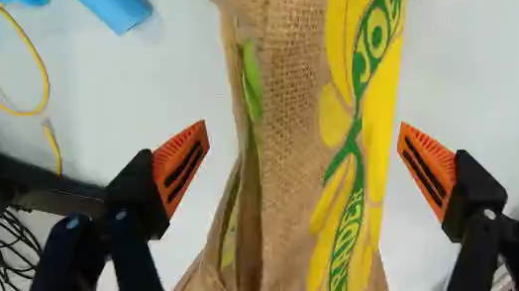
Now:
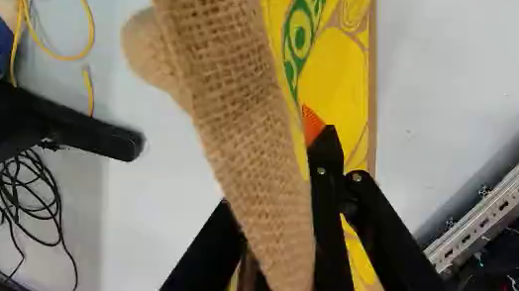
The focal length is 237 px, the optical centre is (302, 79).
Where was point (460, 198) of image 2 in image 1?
hidden
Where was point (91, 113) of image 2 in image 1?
[60, 170]
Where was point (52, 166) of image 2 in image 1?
[32, 226]
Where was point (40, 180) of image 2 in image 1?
[20, 242]
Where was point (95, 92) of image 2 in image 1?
[60, 147]
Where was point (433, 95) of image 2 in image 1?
[454, 124]
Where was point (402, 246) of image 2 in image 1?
on the gripper
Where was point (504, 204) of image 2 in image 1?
out of view
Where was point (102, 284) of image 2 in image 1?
out of view
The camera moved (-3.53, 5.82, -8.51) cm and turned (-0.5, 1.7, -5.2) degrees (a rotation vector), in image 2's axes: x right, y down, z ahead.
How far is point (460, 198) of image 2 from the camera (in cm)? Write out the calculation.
In image 1: hidden, so can't triangulate
Depth ≈ 53.3 cm
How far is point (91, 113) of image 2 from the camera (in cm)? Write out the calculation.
In image 1: (60, 170)
Lens distortion: too large to triangulate
Depth ≈ 54.3 cm
